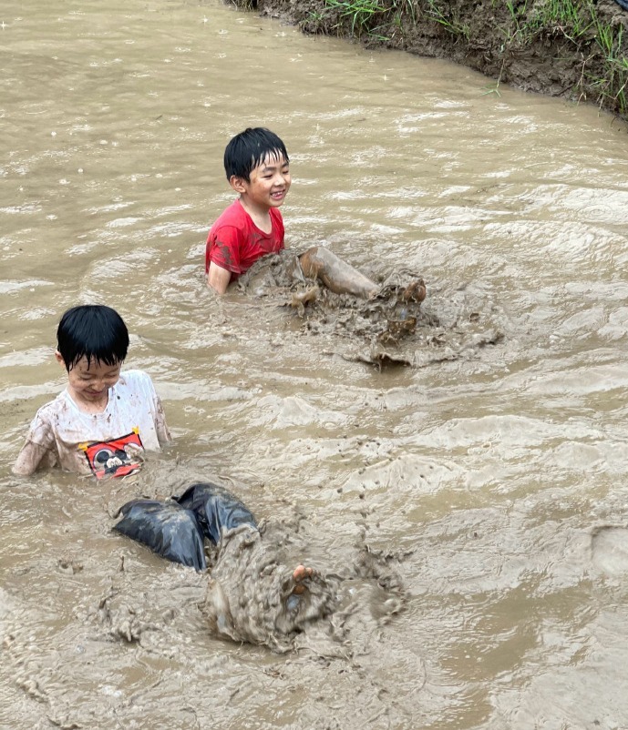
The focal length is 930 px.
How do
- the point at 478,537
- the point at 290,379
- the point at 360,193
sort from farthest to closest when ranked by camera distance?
1. the point at 360,193
2. the point at 290,379
3. the point at 478,537

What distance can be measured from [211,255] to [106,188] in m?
1.47

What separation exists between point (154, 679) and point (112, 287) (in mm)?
2837

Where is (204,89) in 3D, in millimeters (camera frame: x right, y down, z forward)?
(-918, -2315, 7785)

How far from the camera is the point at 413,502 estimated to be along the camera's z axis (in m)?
3.23

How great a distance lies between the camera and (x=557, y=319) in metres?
4.48

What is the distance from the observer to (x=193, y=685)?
245 cm

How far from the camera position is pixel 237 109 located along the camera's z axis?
7.34 meters

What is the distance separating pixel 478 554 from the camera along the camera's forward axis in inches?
115

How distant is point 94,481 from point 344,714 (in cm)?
151

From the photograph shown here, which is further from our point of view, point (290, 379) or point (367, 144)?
point (367, 144)

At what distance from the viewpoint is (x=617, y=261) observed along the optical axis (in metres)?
4.93

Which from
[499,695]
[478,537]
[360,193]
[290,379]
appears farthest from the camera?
[360,193]

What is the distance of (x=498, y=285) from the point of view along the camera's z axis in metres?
4.86

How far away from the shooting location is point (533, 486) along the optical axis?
127 inches

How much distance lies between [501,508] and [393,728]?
3.40 ft

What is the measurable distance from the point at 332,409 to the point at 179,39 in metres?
6.34

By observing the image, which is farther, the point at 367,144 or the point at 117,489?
the point at 367,144

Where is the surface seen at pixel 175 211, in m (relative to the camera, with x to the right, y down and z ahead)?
(-0.87, -0.97, 5.84)

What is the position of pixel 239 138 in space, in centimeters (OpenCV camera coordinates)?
(-41, -123, 504)

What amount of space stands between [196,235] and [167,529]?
2859 millimetres

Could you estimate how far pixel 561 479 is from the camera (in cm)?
326
